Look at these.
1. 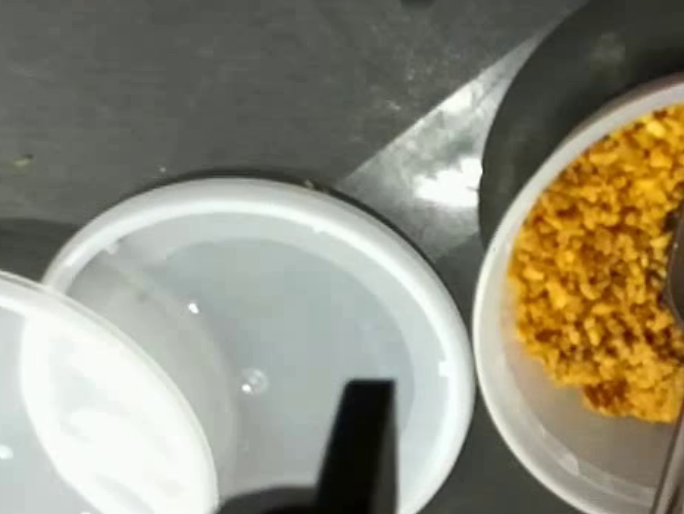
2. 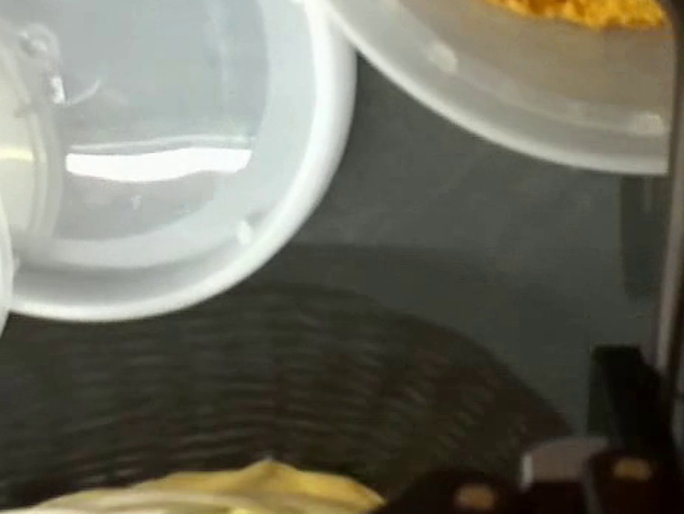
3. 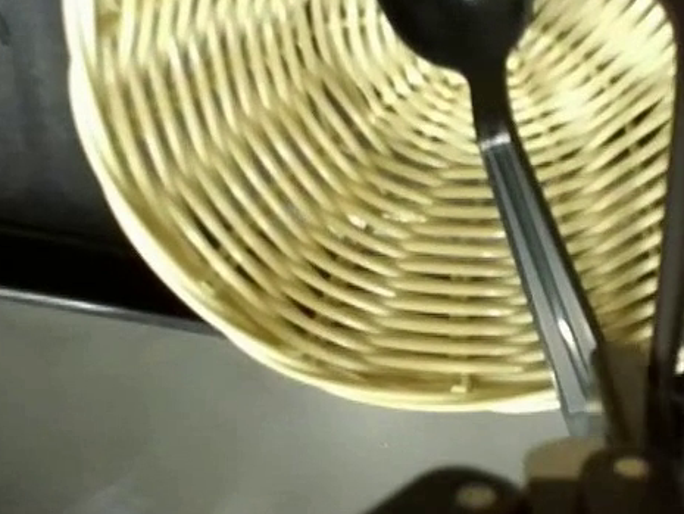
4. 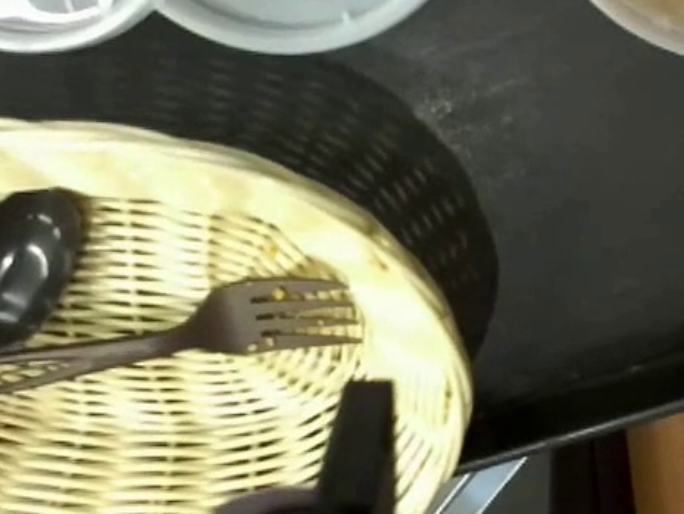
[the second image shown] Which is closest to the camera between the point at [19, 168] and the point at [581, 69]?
The point at [581, 69] is nearer.

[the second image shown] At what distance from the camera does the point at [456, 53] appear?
I'd estimate 170 millimeters.

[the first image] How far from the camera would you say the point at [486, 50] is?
Approximately 253 millimeters.

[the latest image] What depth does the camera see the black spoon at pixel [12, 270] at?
That's 352 millimeters.

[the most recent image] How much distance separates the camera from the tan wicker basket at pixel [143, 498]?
It's roughly 374 millimeters from the lens.

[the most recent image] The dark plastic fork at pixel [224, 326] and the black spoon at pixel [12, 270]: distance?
Close to 66 millimeters.

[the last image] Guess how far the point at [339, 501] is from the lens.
Estimated at 123 millimeters.

